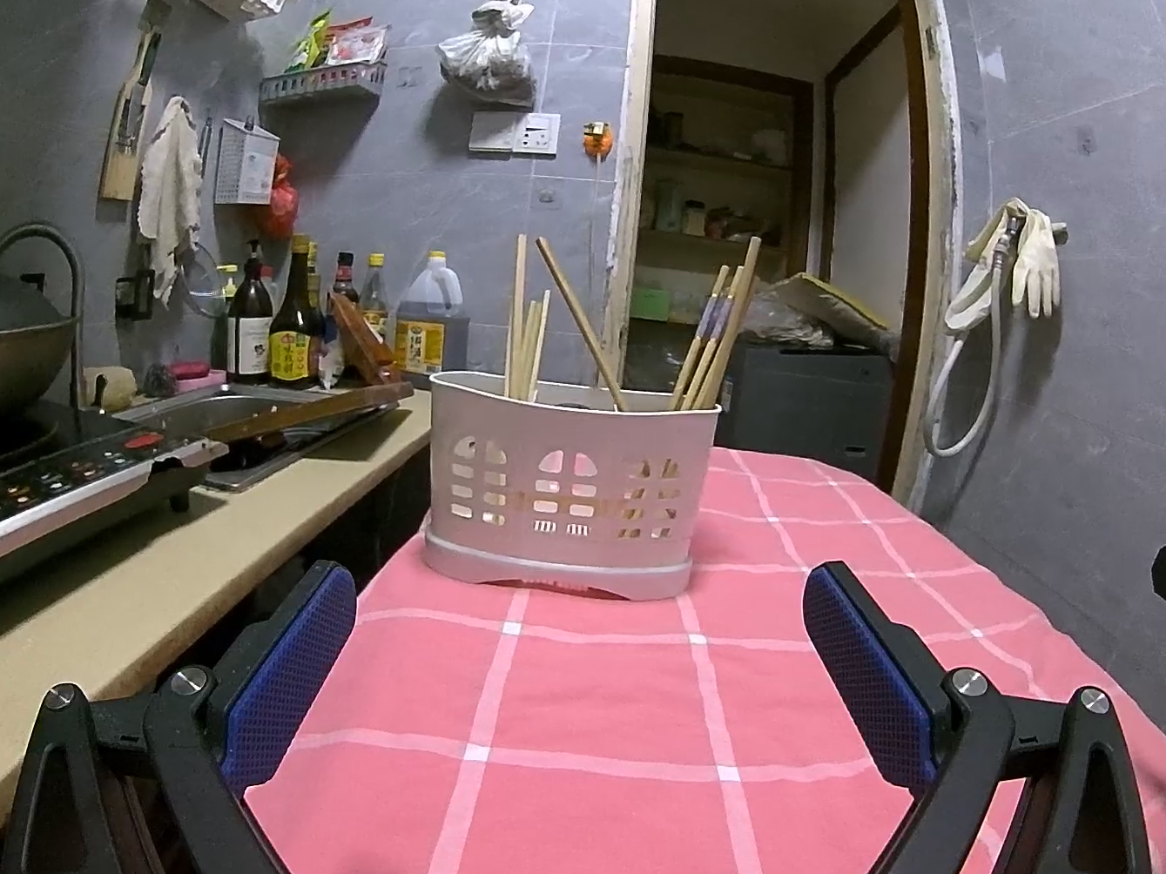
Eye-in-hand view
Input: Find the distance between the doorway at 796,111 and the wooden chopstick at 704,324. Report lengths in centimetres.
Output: 224.3 cm
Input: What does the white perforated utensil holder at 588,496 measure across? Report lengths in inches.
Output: 6.9 in
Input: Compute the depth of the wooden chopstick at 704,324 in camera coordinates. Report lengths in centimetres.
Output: 37.7 cm
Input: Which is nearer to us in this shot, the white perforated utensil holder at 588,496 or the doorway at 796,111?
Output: the white perforated utensil holder
